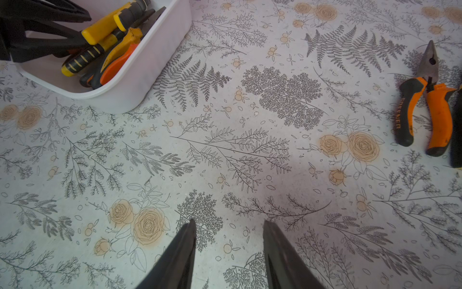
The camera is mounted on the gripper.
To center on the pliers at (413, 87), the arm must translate right.
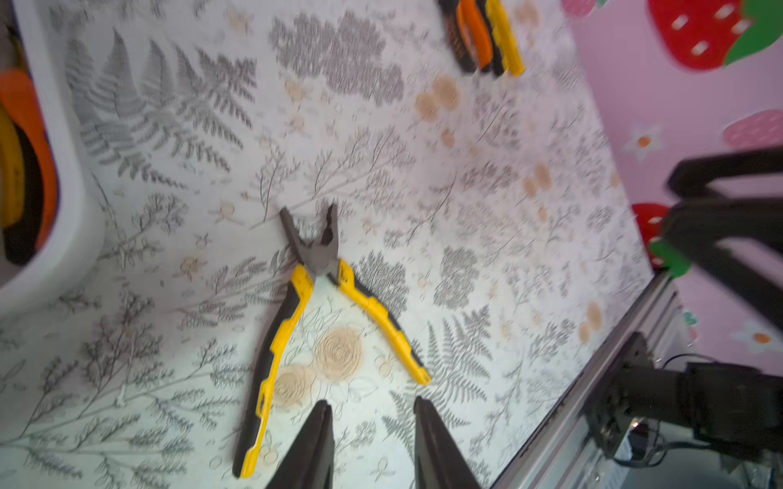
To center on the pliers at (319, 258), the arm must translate left.
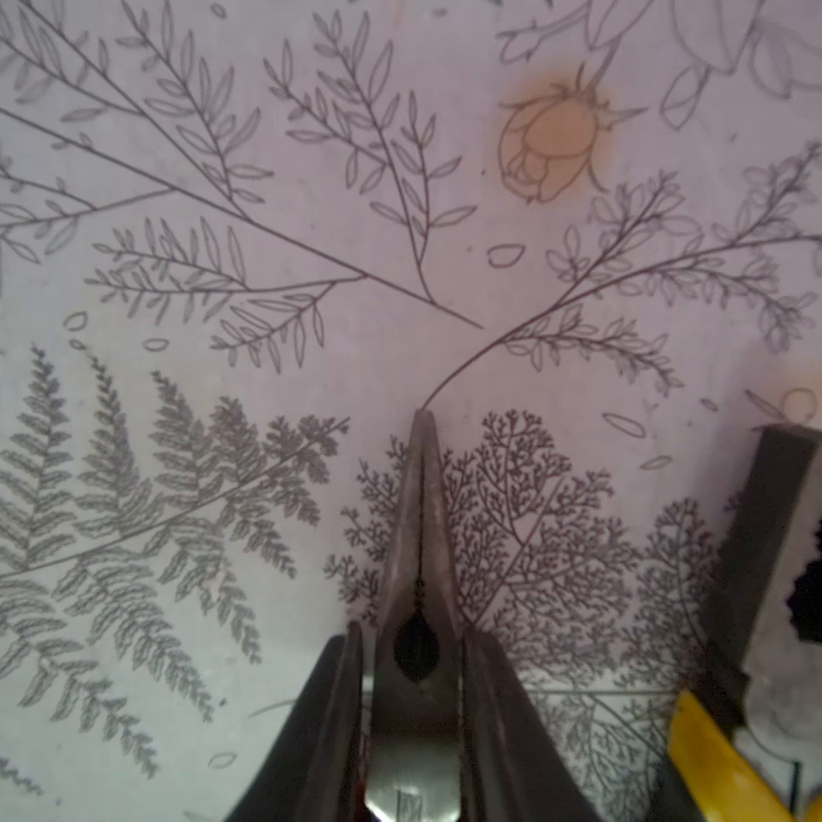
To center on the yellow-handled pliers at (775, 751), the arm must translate right.
